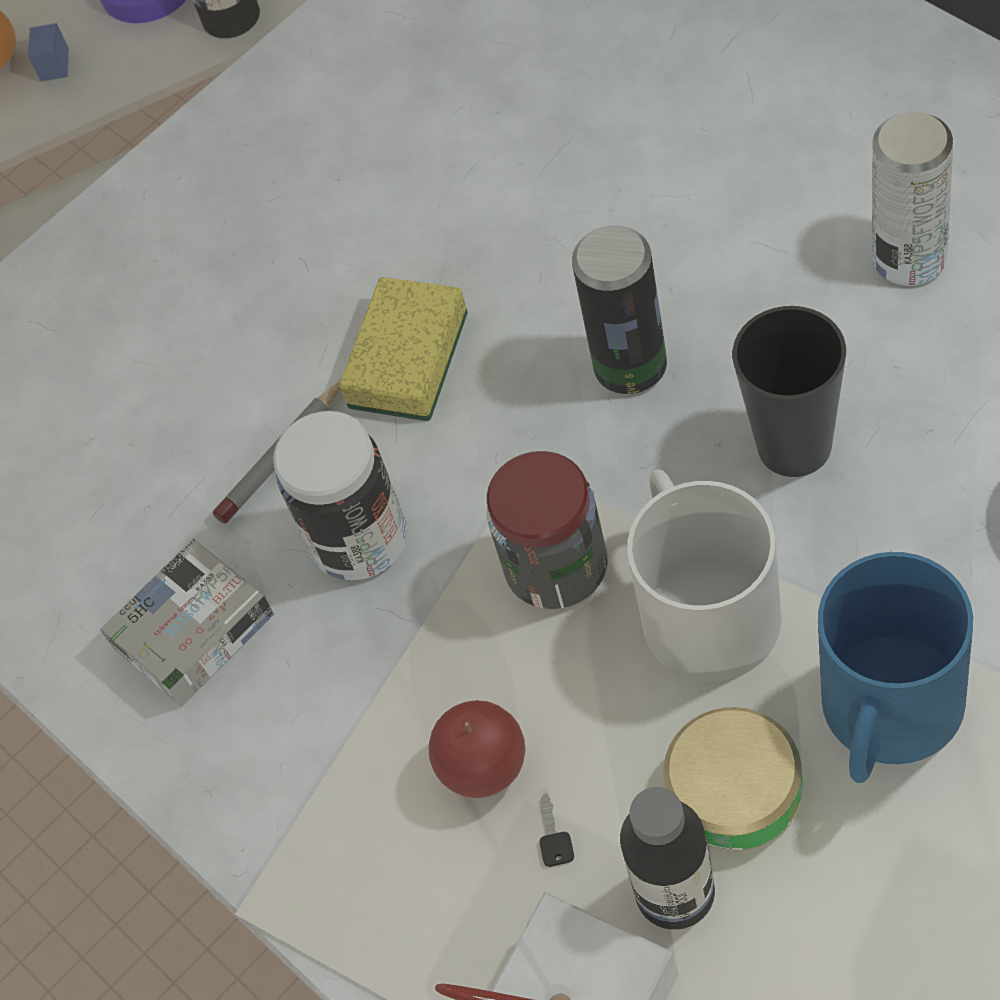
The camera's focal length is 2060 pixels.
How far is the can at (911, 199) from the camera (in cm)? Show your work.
Real size: about 5.2 cm
Edge pixels: (872, 199), (949, 199)
Size in the image = 949 - 872 = 77 px
Depth = focal length * real size / size in the image = 2060 * 5.2 / 77 = 139.1 cm
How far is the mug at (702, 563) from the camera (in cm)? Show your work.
Real size: about 13.3 cm
Edge pixels: (696, 481), (712, 681)
Size in the image = sqrt((712 - 696)^2 + (681 - 481)^2) = 201 px
Depth = focal length * real size / size in the image = 2060 * 13.3 / 201 = 136.3 cm
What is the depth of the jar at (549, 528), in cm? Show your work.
Real size: about 6.9 cm
Edge pixels: (494, 542), (598, 516)
Size in the image = sqrt((598 - 494)^2 + (542 - 516)^2) = 107 px
Depth = focal length * real size / size in the image = 2060 * 6.9 / 107 = 132.8 cm
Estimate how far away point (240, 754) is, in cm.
136.5
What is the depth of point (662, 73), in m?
1.610
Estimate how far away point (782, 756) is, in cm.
126.5
